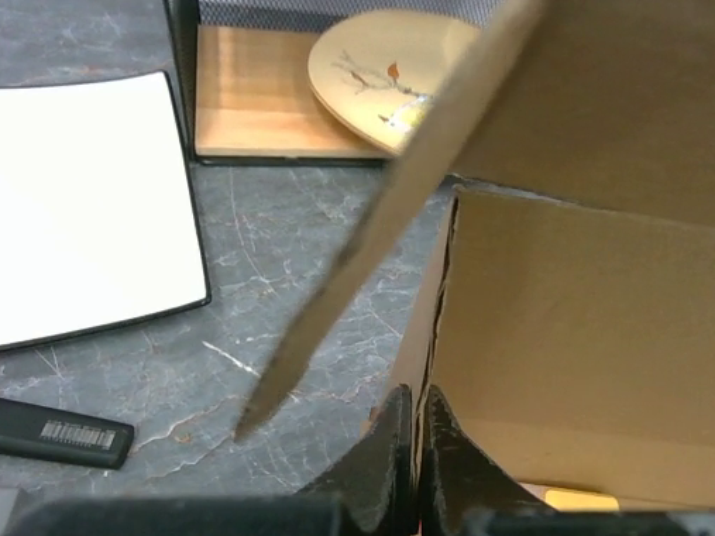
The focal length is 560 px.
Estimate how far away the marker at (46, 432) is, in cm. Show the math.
Physical size: about 2.5 cm
Edges: (43, 459), (50, 408)
Size in the image = sqrt((50 - 43)^2 + (459 - 408)^2) = 51 px
Depth = focal length * physical size / size in the image = 560 * 2.5 / 51 = 27.5 cm
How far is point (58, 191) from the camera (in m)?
0.34
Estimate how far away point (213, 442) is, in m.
0.29
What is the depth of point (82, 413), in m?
0.28
